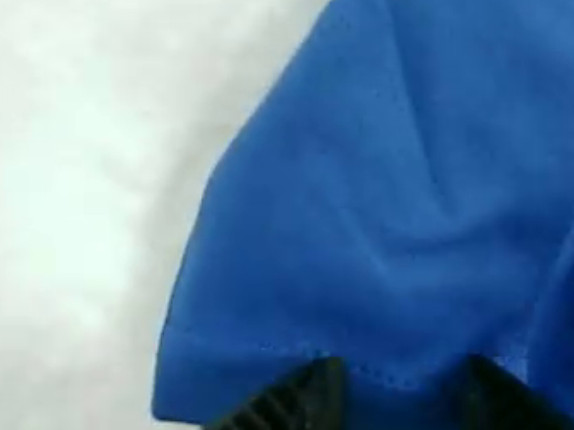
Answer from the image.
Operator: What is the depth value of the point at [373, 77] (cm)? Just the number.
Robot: 13.5
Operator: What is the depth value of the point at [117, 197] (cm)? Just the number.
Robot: 15.5
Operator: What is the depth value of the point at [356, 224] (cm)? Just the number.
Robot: 13.9
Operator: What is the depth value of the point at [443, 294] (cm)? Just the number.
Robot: 14.2
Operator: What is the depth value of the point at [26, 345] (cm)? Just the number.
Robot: 16.8
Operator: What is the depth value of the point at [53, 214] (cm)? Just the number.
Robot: 15.8
